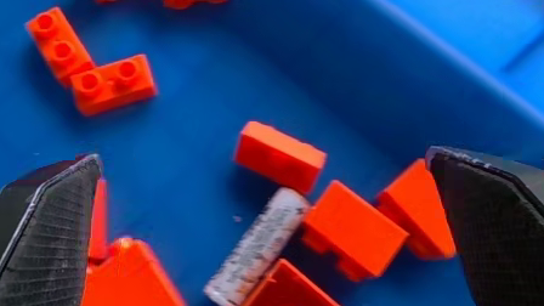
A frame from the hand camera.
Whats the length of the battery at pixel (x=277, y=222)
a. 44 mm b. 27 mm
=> a.
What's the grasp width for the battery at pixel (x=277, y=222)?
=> 13 mm
